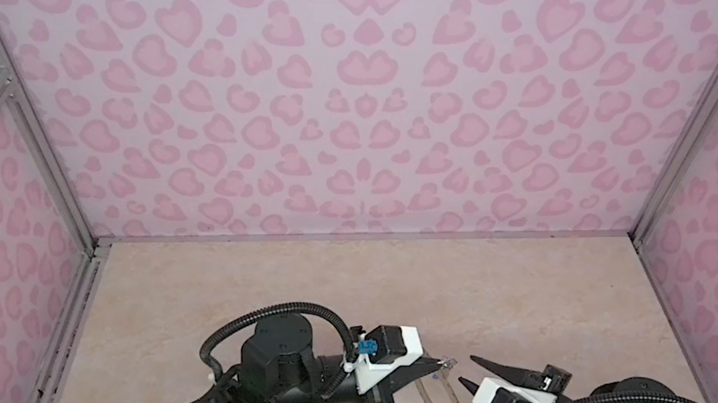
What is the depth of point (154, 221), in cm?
123.4
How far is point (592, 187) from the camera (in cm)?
117.8
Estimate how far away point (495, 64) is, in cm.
98.3
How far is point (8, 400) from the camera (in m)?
0.997
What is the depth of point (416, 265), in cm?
119.1
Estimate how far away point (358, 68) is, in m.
0.984
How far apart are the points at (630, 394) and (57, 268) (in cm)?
105.4
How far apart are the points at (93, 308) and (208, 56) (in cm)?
52.8
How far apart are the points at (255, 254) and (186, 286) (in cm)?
15.7
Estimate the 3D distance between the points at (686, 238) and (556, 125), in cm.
34.8
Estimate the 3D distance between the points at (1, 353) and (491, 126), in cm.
95.9
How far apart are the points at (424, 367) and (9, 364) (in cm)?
75.9
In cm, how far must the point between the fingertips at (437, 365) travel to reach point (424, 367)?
2.8
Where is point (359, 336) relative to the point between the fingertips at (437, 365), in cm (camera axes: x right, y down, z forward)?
-9.1, -3.5, -2.5
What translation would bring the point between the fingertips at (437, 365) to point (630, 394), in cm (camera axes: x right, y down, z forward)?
15.0, 0.7, -14.0
